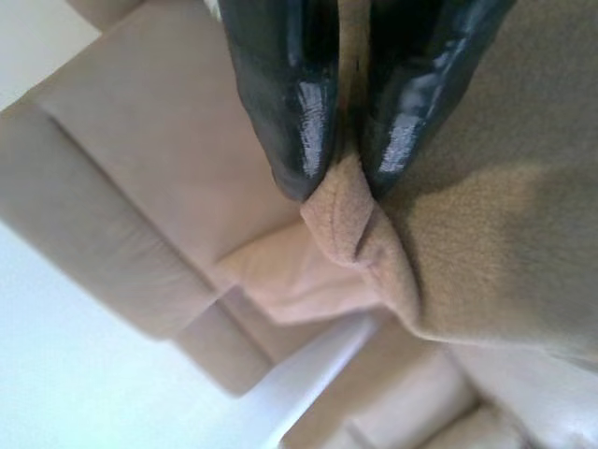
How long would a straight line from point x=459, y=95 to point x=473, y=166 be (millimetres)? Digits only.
39
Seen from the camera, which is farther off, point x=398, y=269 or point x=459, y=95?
point x=398, y=269
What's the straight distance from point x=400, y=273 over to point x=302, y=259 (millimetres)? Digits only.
682
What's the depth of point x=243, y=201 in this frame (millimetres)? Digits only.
864
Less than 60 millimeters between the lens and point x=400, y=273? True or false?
false
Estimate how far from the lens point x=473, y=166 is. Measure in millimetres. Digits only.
96
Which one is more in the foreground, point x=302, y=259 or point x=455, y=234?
point x=455, y=234
